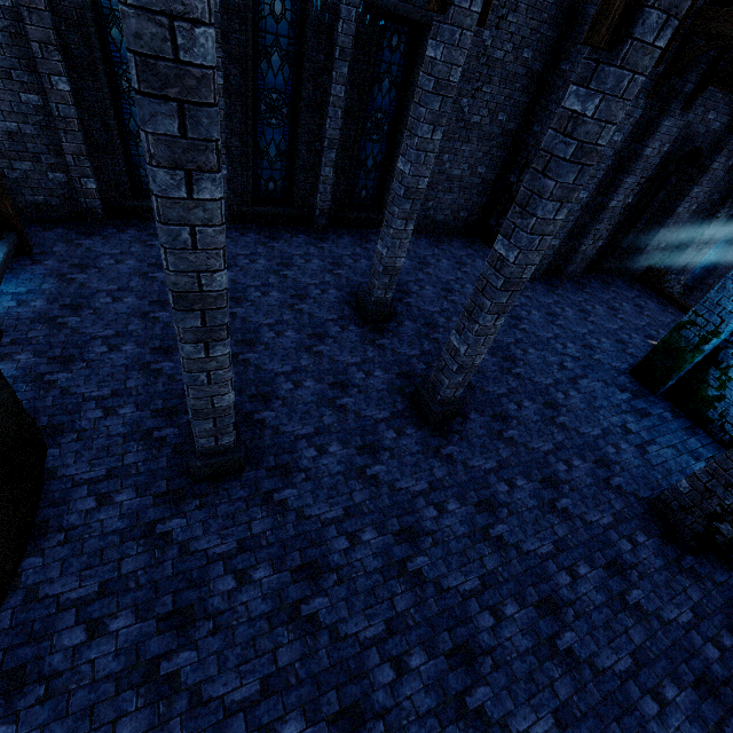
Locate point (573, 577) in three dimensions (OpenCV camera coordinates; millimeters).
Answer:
(3076, 3144, 5453)

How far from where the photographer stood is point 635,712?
174 inches

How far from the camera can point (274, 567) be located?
185 inches

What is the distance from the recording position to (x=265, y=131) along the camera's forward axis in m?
9.80

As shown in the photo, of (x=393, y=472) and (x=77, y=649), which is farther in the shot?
(x=393, y=472)

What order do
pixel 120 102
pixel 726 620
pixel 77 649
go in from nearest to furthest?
pixel 77 649, pixel 726 620, pixel 120 102

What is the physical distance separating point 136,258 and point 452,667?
994 cm

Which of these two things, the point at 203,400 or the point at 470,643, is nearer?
the point at 203,400

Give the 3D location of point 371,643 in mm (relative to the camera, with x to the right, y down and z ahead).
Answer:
(61, 3281, 4348)

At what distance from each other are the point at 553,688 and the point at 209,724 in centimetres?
391

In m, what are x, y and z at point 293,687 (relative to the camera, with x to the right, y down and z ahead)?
(-0.78, 3.44, 3.92)

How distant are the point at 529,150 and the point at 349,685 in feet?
46.9

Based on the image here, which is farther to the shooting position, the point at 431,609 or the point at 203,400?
the point at 431,609

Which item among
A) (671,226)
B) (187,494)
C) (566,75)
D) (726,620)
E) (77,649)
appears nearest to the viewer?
(77,649)

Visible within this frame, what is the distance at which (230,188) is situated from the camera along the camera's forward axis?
1024 centimetres

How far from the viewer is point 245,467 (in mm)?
5566

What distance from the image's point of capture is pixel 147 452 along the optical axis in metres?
5.40

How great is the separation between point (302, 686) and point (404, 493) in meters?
2.71

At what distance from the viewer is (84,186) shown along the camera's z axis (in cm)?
874

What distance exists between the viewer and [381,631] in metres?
4.45

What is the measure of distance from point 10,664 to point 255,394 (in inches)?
163

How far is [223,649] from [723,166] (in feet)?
61.3

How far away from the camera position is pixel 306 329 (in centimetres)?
820
